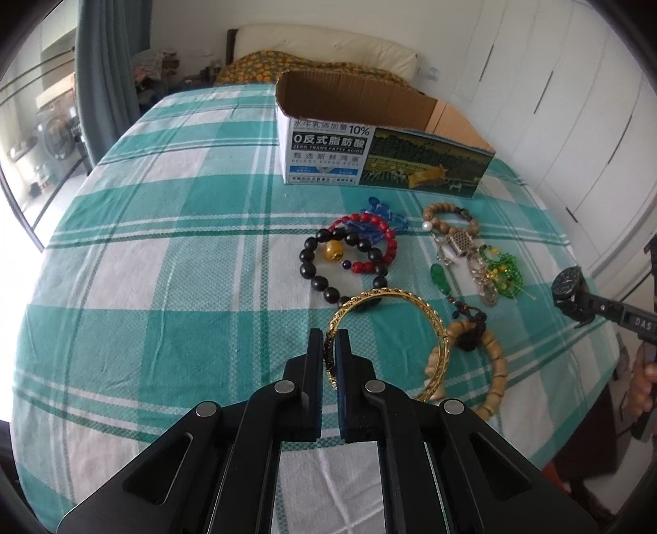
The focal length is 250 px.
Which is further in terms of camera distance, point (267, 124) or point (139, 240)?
point (267, 124)

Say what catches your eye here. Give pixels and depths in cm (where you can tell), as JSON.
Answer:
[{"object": "gold bangle", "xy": [394, 302]}, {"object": "open cardboard box", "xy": [329, 156], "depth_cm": 24.8}, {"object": "bedspread", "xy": [164, 267], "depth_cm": 18.3}, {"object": "brown bead bracelet", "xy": [448, 214]}, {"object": "silver pendant", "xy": [460, 242], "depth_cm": 24.3}]

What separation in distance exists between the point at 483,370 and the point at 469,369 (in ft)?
0.053

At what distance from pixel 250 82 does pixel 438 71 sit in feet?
6.524

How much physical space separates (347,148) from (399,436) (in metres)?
0.255

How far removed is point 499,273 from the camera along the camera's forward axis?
0.236m

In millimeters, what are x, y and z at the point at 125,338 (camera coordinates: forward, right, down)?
(142, -150, 50)

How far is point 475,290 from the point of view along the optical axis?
8.78 inches

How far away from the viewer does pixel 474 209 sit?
0.312 meters

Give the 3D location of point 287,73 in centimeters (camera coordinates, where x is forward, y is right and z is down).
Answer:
(30.0, -5.9, -30.6)

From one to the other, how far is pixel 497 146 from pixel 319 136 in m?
2.440

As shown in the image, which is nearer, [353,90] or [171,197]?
[171,197]

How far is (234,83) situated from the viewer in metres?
1.390

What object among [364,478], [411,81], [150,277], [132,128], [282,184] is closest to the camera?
[364,478]

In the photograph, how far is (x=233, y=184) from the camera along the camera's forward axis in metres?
0.257

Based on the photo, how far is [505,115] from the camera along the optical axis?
1543 mm

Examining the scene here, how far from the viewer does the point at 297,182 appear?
271 millimetres

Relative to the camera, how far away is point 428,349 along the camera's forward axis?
7.07 inches
